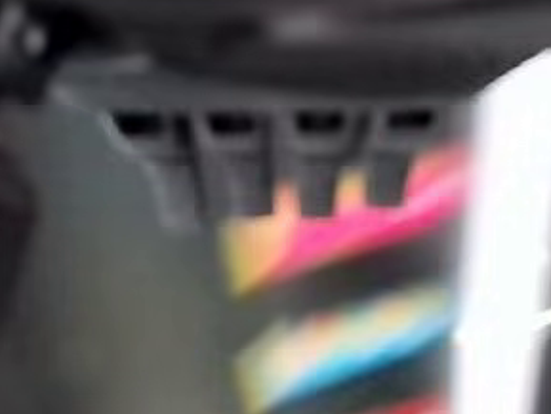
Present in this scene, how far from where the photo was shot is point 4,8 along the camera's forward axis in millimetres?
60

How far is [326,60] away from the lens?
63 millimetres

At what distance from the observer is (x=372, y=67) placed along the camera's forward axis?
0.064 m

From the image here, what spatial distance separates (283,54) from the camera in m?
0.063

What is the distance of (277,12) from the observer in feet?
0.187

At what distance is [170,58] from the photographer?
2.63 inches

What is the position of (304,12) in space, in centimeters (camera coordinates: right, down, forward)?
(0.3, -1.9, 5.6)

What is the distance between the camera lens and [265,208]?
0.114 metres

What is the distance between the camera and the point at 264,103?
0.076 metres

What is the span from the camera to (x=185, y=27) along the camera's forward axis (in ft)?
0.202
